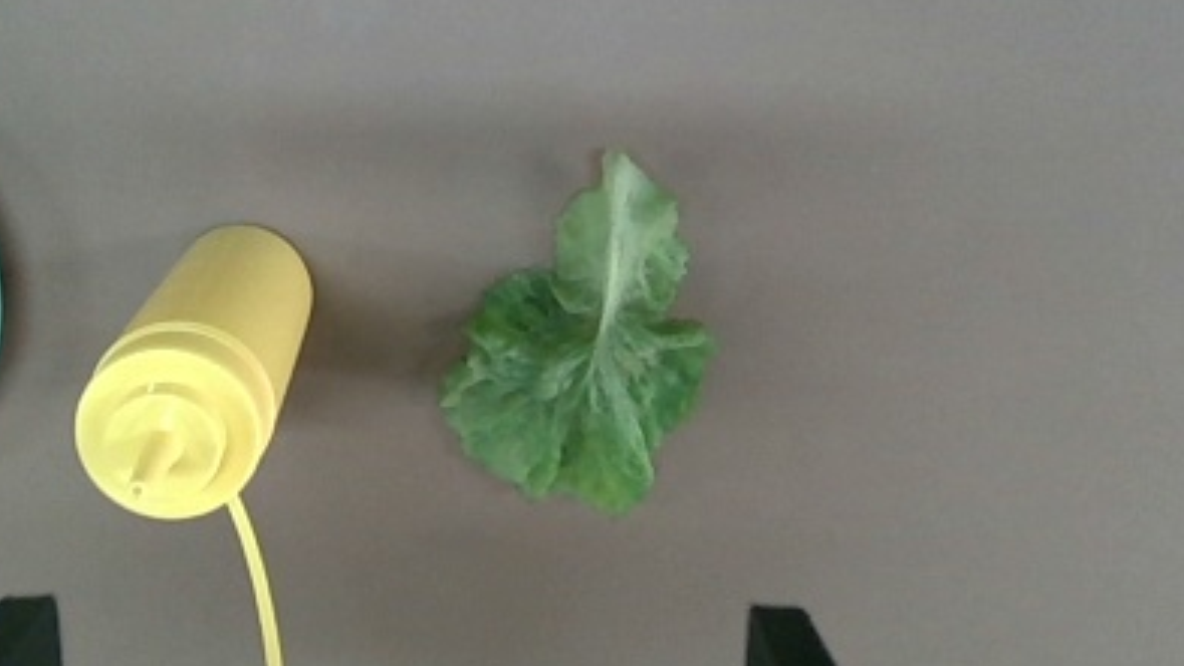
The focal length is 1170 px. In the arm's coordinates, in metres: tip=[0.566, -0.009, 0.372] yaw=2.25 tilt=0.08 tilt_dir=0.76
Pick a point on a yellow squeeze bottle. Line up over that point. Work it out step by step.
Yellow squeeze bottle: pixel (179, 405)
Spot straight below the gripper: (454, 175)
Offset right in the image ≈ -0.088 m
Offset up in the image ≈ -0.045 m
Image right, in the arm's axes = (cos(yaw), sin(yaw)) = (cos(2.25), sin(2.25)) = (-0.628, 0.778)
Image up, in the arm's axes = (-sin(yaw), cos(yaw)) = (-0.778, -0.628)
Move = offset right × image right + offset up × image up = -0.088 × (-0.628, 0.778) + (-0.045) × (-0.778, -0.628) = (0.090, -0.040) m
New position = tip + move = (0.566, -0.009) + (0.090, -0.040) = (0.656, -0.049) m
Distance to move = √(0.090² + (-0.040)²) = 0.098 m
Already lined up (within 0.02 m)? 0.098 ≥ 0.02, so no
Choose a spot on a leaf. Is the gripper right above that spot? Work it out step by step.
Leaf: pixel (576, 381)
Spot straight below the gripper: (454, 175)
Offset right in the image ≈ 0.055 m
Offset up in the image ≈ -0.094 m
Image right, in the arm's axes = (cos(yaw), sin(yaw)) = (cos(2.25), sin(2.25)) = (-0.628, 0.778)
Image up, in the arm's axes = (-sin(yaw), cos(yaw)) = (-0.778, -0.628)
Move = offset right × image right + offset up × image up = 0.055 × (-0.628, 0.778) + (-0.094) × (-0.778, -0.628) = (0.039, 0.102) m
New position = tip + move = (0.566, -0.009) + (0.039, 0.102) = (0.605, 0.093) m
Distance to move = √(0.039² + 0.102²) = 0.109 m
Lined up (within 0.02 m)? 0.109 ≥ 0.02, so no
